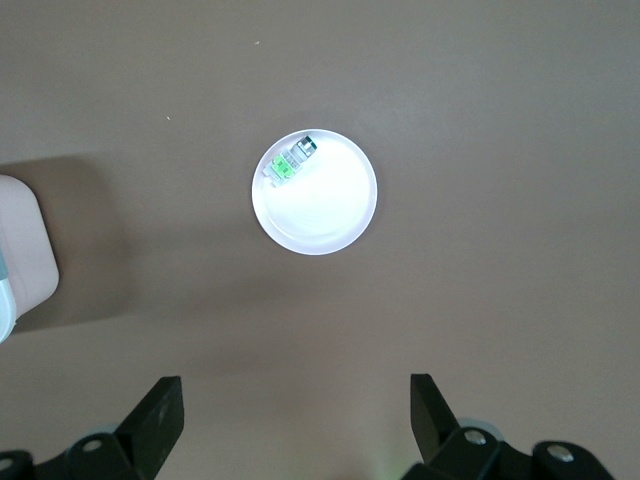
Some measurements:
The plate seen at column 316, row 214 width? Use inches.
7.2
